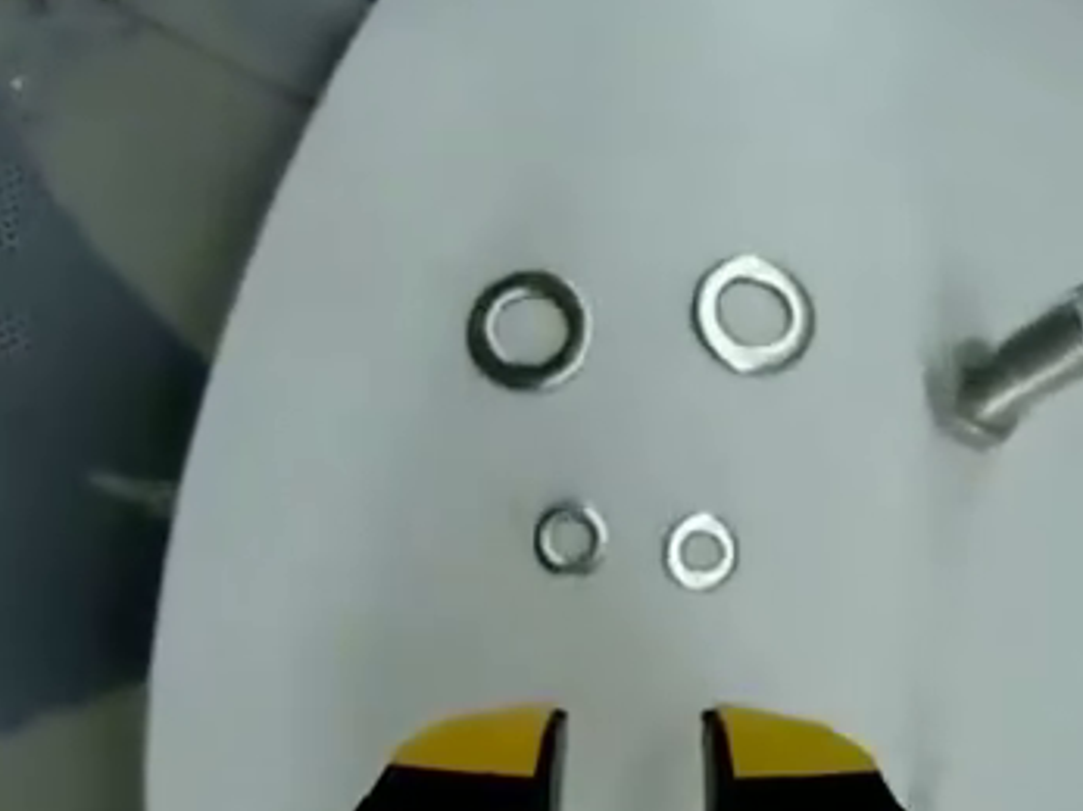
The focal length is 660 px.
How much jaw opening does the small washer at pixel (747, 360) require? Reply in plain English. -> 3.4 centimetres
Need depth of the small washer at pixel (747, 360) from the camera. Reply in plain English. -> 18.1 centimetres.
